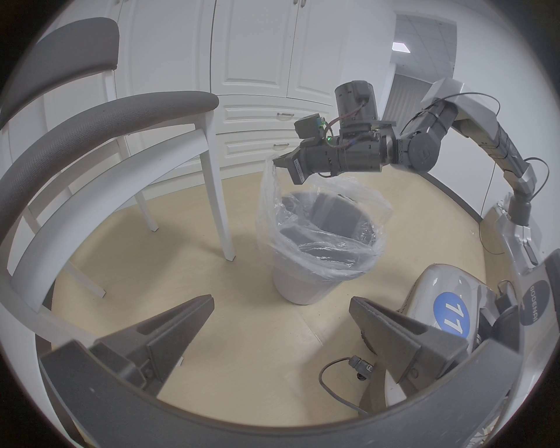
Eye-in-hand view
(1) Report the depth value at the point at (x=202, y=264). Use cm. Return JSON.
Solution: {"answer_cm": 44.6}
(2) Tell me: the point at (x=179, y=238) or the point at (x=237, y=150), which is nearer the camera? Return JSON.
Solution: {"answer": "point at (x=179, y=238)"}
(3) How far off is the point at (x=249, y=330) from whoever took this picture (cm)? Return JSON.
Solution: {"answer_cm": 33.2}
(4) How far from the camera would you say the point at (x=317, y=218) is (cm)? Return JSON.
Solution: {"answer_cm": 39.0}
